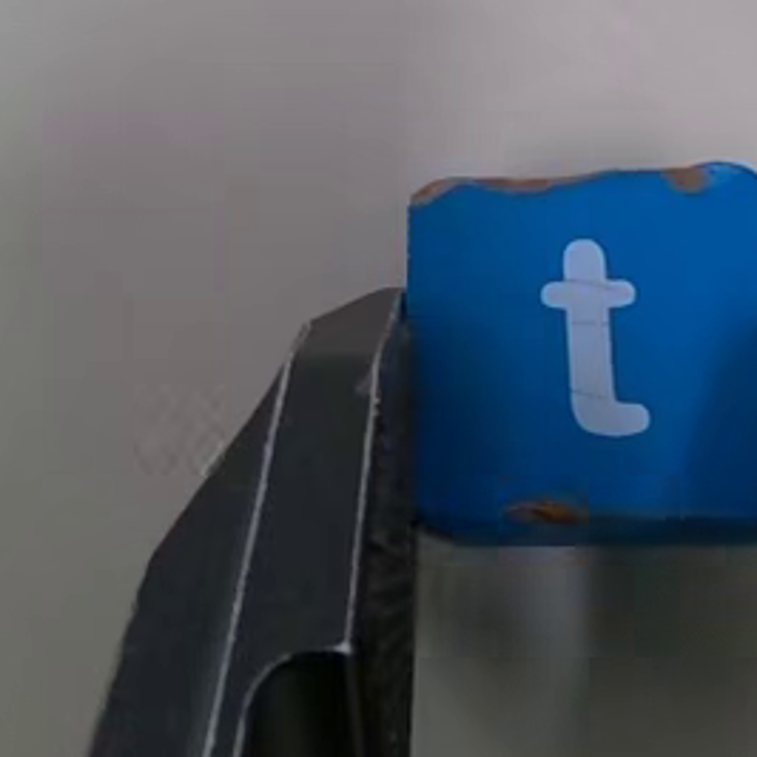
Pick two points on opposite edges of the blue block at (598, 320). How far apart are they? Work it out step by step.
Actual size ≈ 3.2 cm
Edges: (589, 176), (612, 540)
Apparent size = √((612 - 589)² + (540 - 176)²) = 365 px
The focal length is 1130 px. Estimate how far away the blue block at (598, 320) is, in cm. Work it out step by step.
Depth = focal length · actual size / apparent size = 1130 · 3.2 / 365 = 9.9 cm
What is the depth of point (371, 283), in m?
0.112
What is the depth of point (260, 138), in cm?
12.0
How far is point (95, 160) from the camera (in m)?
0.119
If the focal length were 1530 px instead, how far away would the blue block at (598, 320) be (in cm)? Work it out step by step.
Depth = focal length · actual size / apparent size = 1530 · 3.2 / 365 = 13.4 cm
